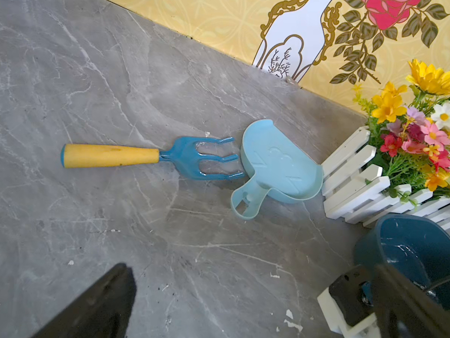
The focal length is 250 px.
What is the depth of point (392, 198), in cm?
34.6
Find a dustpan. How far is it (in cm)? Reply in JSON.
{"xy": [285, 175], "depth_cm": 40.9}
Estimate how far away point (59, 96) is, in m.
0.333
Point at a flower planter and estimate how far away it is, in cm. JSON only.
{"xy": [355, 182], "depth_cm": 35.1}
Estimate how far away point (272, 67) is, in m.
0.598
